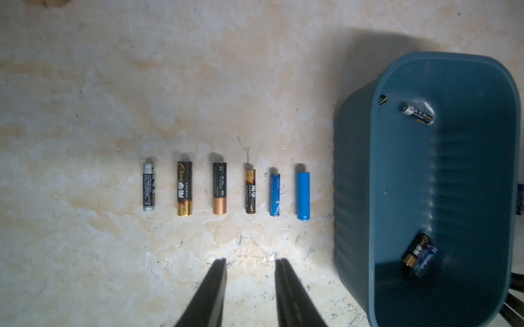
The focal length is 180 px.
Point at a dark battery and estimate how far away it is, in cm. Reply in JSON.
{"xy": [184, 166], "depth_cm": 17.0}
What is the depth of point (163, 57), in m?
0.174
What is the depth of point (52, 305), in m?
0.168
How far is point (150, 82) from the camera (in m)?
0.173
